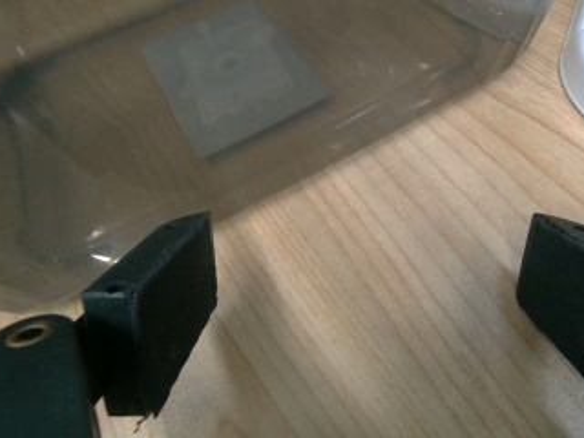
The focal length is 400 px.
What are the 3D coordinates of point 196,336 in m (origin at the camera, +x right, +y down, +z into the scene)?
(-0.019, 0.024, 0.084)

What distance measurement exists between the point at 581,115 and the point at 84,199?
0.520 feet

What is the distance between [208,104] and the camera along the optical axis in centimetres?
14.5

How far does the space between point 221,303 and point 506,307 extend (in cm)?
7.5

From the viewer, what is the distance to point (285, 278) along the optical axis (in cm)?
11.1

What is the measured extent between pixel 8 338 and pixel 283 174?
83 mm

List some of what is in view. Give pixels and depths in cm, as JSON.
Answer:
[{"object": "box wall", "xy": [216, 101], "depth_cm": 14.6}]

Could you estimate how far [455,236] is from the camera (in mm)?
108

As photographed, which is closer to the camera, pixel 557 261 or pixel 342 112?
pixel 557 261

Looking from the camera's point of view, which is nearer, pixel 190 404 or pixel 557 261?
pixel 557 261

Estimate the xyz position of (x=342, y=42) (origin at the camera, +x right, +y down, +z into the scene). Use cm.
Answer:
(2.0, -7.0, 15.6)

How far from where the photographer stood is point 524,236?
0.104 metres

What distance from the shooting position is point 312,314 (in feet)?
0.342

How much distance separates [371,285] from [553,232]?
0.151ft

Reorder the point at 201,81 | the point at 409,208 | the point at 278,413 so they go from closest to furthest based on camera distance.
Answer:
1. the point at 278,413
2. the point at 409,208
3. the point at 201,81

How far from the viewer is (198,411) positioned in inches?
3.86

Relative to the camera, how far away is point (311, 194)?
12.3cm

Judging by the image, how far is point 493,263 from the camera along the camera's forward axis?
10.2cm
